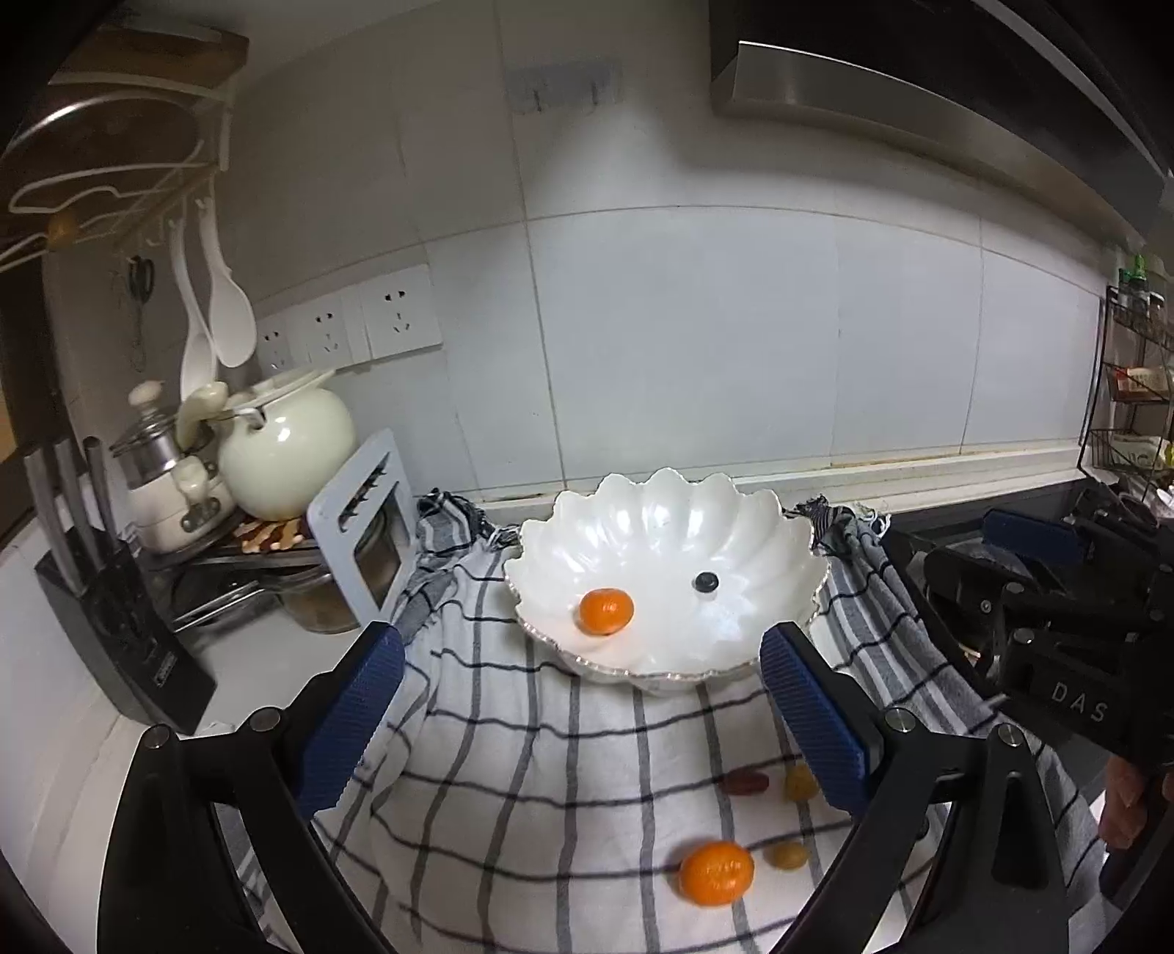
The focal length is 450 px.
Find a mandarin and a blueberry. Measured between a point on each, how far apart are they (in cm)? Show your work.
Mandarin: at (607, 611), depth ≈ 36.4 cm
Blueberry: at (706, 581), depth ≈ 40.8 cm
Difference in the image plane ≈ 9.7 cm
Depth difference = 40.8 - 36.4 = 4.4 cm
Distance = √(difference in the image plane² + depth difference²) = √(9.7² + 4.4²) = 10.7 cm
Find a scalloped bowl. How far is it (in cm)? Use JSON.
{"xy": [637, 513], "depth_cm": 49.2}
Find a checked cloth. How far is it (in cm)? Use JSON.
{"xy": [515, 770], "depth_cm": 28.3}
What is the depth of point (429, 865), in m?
0.214
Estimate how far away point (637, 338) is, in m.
0.443
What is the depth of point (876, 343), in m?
0.429
